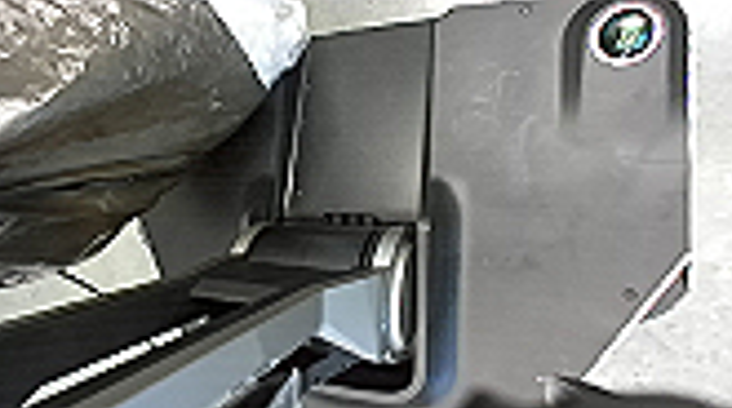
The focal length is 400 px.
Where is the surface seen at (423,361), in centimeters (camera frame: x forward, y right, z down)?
(36.5, 5.3, 14.4)

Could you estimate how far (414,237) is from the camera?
0.37 metres

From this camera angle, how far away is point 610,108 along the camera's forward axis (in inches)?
14.04

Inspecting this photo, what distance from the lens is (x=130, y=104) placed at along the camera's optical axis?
31.5 centimetres

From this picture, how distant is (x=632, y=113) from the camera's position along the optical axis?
350mm

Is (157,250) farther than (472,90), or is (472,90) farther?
(157,250)

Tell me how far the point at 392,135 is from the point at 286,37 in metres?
0.16

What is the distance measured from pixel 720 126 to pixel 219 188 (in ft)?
2.23

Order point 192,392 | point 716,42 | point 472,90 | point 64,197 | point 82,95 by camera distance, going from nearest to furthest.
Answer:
point 192,392, point 82,95, point 64,197, point 472,90, point 716,42

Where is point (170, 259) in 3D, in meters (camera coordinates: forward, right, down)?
(0.537, -0.261, 0.074)

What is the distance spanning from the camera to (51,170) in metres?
0.30

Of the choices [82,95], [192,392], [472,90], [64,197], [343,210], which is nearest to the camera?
[192,392]

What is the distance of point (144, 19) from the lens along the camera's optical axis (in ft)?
1.00

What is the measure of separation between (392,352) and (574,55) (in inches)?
12.42

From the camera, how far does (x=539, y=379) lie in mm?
357

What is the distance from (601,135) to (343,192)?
0.27 m

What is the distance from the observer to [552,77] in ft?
1.23

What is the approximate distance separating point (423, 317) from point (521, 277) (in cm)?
9.7

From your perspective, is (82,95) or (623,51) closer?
(82,95)

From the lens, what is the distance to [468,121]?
1.307 feet

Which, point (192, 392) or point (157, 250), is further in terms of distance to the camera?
point (157, 250)

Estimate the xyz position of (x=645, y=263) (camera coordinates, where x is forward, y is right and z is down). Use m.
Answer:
(0.339, 0.237, 0.051)

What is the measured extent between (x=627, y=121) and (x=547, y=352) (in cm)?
21.6
